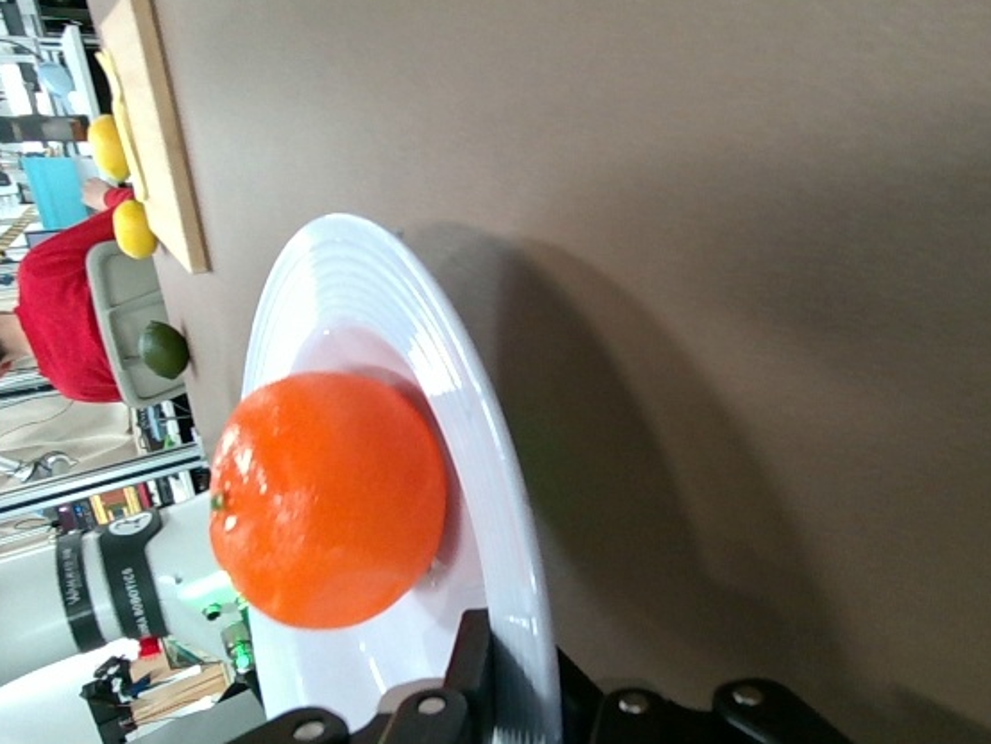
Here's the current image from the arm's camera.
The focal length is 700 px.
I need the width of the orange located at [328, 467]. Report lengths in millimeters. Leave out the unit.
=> 65
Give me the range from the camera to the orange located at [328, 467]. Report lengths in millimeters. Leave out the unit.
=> 183
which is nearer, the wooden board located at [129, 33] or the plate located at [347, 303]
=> plate
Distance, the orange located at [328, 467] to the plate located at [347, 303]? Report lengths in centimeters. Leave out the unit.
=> 4.9
